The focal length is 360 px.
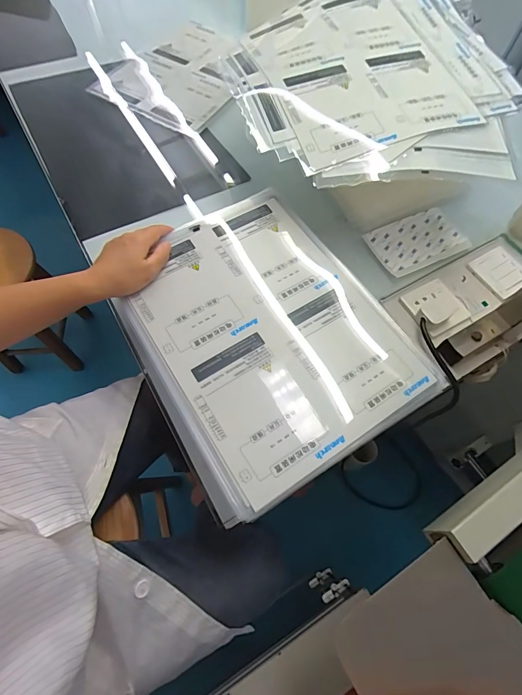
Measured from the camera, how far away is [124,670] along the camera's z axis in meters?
0.43

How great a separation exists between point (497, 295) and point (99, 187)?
950 millimetres

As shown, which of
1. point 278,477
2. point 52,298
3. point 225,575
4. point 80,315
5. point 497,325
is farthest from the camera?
point 80,315

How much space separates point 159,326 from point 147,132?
2048 millimetres

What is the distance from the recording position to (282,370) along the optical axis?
447mm

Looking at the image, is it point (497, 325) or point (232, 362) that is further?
point (497, 325)

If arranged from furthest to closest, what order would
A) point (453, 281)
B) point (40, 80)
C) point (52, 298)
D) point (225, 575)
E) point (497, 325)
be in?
point (40, 80) > point (453, 281) > point (497, 325) > point (225, 575) > point (52, 298)

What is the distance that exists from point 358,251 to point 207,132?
18.16 inches

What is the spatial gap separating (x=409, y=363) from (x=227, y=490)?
0.27 metres

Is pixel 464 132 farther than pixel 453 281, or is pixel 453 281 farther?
pixel 453 281

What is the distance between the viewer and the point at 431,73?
0.56 metres

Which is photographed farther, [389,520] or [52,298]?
[389,520]

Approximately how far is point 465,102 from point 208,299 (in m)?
0.48

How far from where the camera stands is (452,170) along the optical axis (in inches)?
19.49

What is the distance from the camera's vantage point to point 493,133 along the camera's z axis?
52.2 centimetres

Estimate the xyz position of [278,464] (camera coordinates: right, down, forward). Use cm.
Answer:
(1.9, 12.9, 39.9)

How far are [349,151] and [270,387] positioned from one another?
0.35 meters

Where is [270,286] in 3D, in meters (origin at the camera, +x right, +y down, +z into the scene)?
(0.014, -0.084, 0.501)

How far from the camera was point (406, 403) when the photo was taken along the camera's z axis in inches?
17.18

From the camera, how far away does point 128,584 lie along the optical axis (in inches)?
17.07

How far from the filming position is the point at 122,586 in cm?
42.2

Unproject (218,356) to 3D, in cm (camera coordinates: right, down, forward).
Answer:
(-5.3, 1.1, 45.2)

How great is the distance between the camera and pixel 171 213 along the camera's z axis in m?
0.68
